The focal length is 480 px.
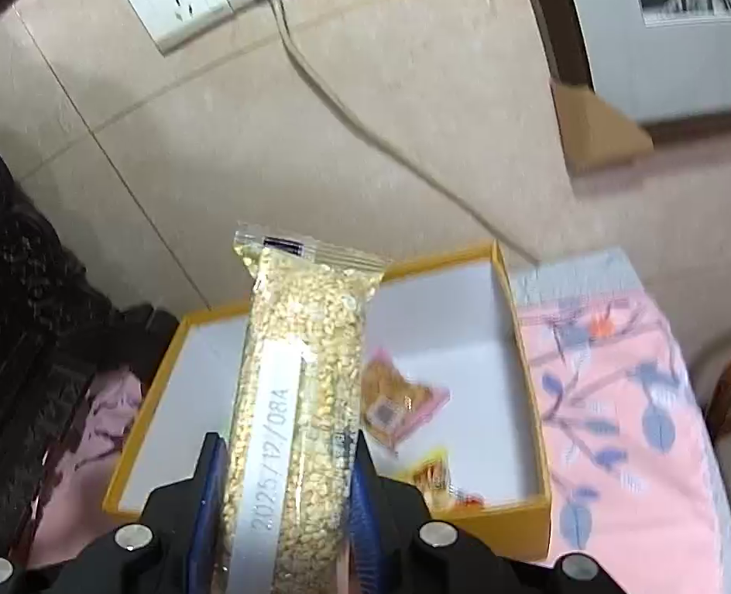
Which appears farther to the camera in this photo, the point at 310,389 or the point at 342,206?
the point at 342,206

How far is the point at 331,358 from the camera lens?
124 millimetres

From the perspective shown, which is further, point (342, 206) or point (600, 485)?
point (342, 206)

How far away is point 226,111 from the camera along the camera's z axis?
43.8 centimetres

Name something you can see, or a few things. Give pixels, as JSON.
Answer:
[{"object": "yellow-rimmed white box", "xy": [504, 315]}]

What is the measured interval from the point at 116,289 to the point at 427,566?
0.64m

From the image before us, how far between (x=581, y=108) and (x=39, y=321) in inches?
26.69

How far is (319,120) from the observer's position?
0.45 metres

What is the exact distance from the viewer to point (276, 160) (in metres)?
0.47

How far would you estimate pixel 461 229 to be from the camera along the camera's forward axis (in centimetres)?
52.0

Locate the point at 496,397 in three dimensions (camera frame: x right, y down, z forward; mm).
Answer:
(121, 89, 416)

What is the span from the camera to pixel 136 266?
571 millimetres

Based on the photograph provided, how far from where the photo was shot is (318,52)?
39.9cm

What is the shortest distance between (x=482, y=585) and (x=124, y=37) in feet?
1.66

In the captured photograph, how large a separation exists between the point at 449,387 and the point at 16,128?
57.2 cm

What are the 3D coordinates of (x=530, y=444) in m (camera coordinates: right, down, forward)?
(0.141, 0.119, 0.367)

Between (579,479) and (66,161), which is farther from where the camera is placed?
(66,161)

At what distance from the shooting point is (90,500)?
46.6cm
